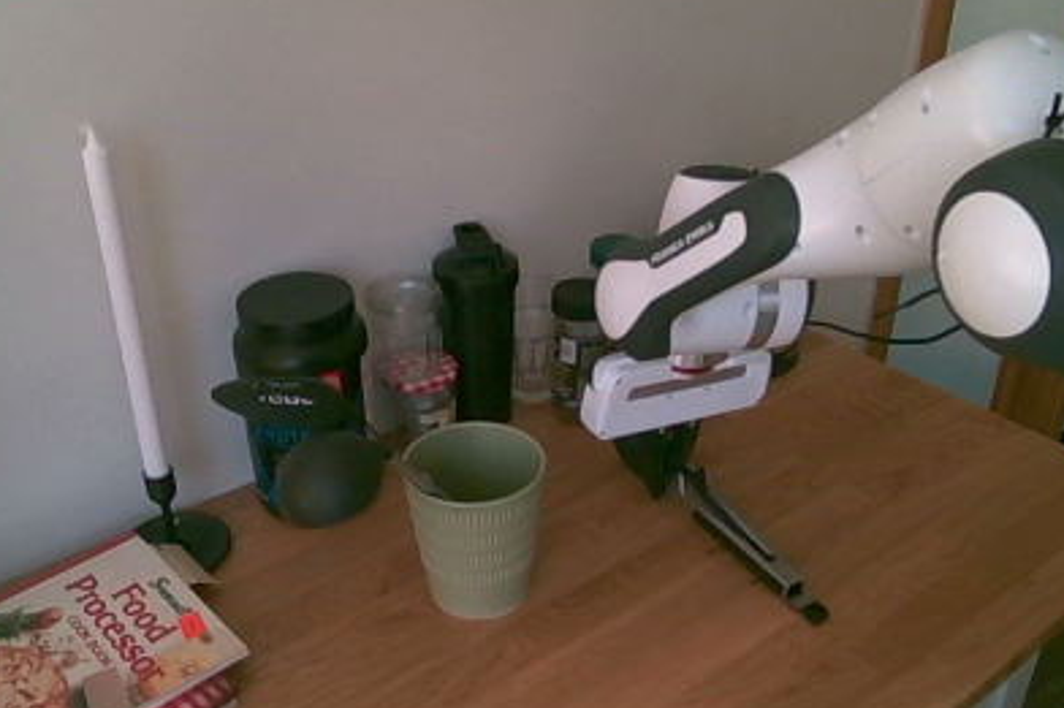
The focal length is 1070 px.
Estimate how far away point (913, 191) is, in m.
0.604
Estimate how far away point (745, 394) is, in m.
1.061
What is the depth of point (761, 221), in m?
0.694
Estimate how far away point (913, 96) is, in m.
0.601
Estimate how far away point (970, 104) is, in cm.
55.8
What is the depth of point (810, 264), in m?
0.694
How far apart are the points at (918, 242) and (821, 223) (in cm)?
6.4
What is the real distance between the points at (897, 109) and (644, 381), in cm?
42.2
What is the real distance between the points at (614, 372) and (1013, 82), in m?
0.480
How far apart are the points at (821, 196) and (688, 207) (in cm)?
25.1
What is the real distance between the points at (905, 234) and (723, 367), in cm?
40.7
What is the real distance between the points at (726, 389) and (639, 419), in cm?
9.9
